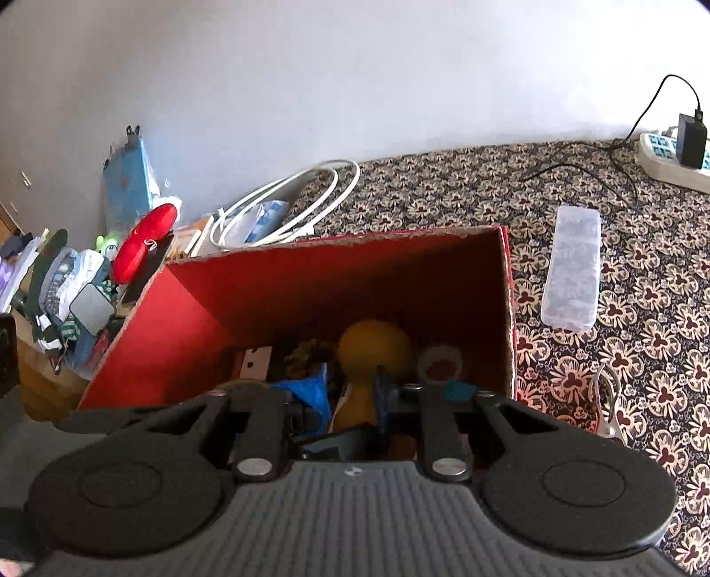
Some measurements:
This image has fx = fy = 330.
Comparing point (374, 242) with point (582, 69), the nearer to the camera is point (374, 242).
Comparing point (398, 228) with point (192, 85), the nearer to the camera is point (398, 228).
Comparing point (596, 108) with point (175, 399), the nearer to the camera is point (175, 399).
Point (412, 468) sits 5.7 centimetres from the camera.
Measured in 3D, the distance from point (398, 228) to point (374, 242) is 21.4 centimetres.
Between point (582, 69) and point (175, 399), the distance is 67.5 centimetres.
